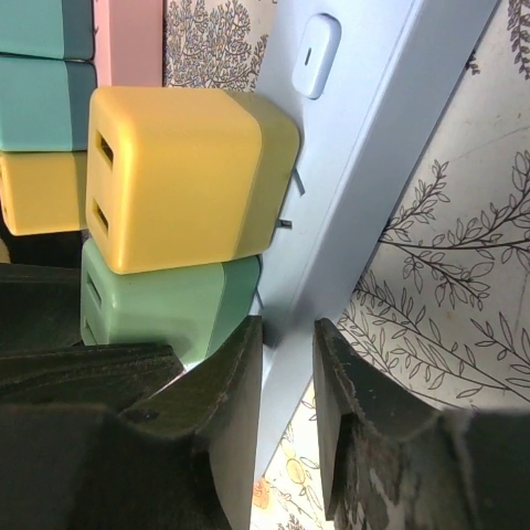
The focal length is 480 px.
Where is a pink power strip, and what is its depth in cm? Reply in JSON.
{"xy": [141, 38], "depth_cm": 21.8}
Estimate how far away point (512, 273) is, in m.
0.112
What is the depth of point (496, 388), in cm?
12.0
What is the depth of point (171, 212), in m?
0.109
